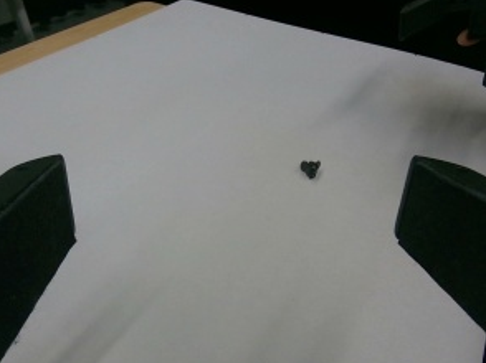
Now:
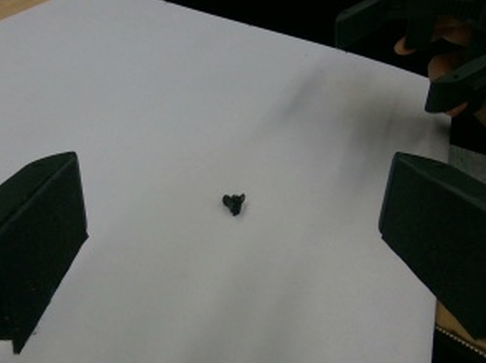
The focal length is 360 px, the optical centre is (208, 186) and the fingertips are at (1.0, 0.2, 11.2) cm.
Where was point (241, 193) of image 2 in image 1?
[317, 160]
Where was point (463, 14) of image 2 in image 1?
out of view
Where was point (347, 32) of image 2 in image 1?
[411, 23]
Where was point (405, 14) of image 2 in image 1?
[468, 5]
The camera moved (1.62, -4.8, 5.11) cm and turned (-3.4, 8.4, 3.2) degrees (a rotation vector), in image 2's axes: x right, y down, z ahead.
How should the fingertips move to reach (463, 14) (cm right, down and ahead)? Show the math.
Same point in image 1: out of view, so can't triangulate
Estimated depth ≈ 24.5 cm
Right of the camera ≈ 17.6 cm
Down from the camera ≈ -11.9 cm
From the fingertips = (right, down, depth) - fingertips = (17.6, -11.9, 24.5) - (1.0, 0.2, 11.2) = (16.6, -12.1, 13.3) cm
Is that point where the fingertips would close? no
